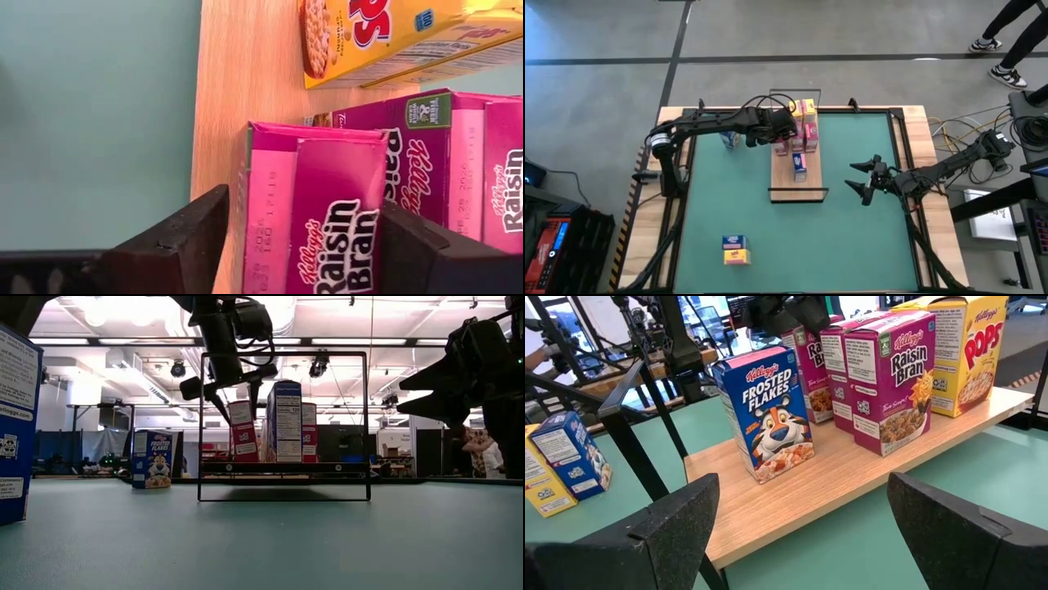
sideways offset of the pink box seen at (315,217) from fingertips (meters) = right: 0.005
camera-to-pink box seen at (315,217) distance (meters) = 0.076
